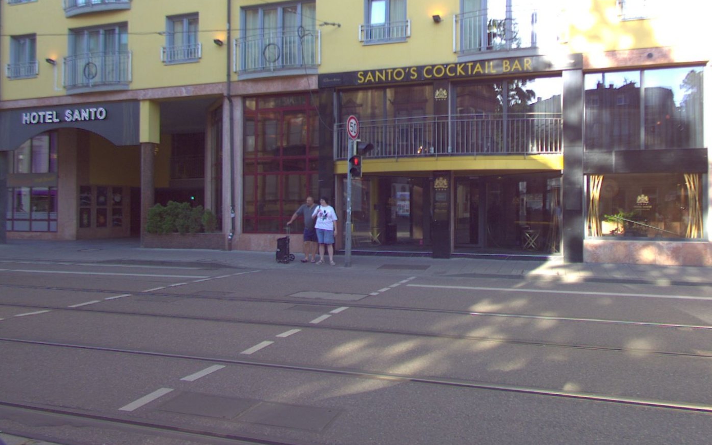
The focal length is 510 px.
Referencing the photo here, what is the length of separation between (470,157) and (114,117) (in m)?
12.5

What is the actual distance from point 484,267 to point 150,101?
1269 centimetres

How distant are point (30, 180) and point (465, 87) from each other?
20.0 m

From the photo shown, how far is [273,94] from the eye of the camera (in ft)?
52.9

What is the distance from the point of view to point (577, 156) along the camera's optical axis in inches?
495

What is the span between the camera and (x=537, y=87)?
43.9ft

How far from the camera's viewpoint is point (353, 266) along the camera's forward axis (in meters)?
13.3

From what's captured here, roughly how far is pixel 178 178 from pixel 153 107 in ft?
26.0

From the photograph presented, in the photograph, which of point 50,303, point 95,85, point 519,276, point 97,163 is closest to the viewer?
point 50,303

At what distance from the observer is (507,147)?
530 inches

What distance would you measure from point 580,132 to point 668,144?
2.23m

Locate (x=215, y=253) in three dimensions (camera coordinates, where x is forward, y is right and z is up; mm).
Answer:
(16140, -4239, -903)

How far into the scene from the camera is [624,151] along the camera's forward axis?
12.4 metres

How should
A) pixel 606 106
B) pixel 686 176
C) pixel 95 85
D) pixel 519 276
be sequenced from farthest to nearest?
pixel 95 85, pixel 686 176, pixel 606 106, pixel 519 276

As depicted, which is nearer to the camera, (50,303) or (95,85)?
(50,303)

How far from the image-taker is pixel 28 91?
19.7 m

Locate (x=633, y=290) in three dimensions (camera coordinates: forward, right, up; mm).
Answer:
(9044, 5105, -1217)

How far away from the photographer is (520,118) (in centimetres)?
1341

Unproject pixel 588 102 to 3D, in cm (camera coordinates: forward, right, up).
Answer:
(1285, 613, 307)

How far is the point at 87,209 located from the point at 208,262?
12.3 m

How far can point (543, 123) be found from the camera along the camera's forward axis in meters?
13.3

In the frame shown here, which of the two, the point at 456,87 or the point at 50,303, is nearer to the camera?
the point at 50,303

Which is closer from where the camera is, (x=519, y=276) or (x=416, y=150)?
(x=519, y=276)
